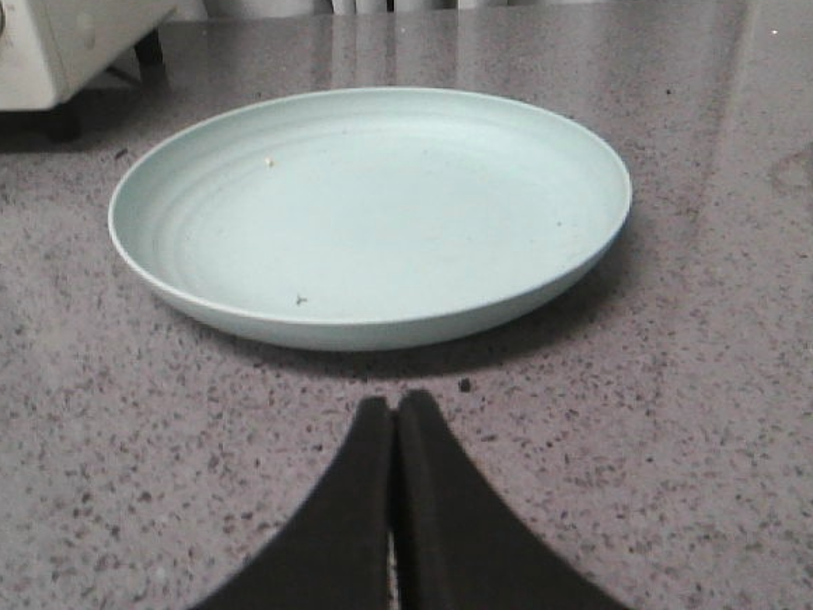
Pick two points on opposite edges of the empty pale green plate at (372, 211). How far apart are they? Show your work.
Physical span ≈ 18.1 cm
Edges: (110, 232), (629, 206)
Span in the image = sqrt((629 - 110)^2 + (232 - 206)^2) = 520 px
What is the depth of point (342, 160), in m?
0.34
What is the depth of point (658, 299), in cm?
24.0
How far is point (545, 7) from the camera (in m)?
0.61
